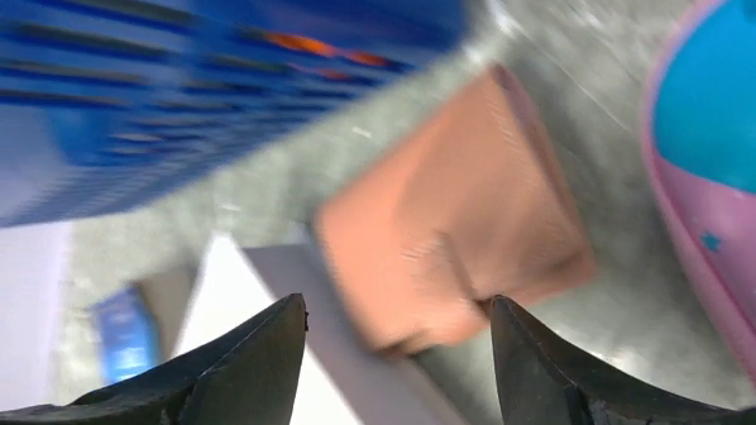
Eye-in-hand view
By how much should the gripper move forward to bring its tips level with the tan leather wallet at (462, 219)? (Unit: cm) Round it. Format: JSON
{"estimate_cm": 3}
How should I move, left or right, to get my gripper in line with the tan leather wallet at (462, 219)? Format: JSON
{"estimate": "right"}
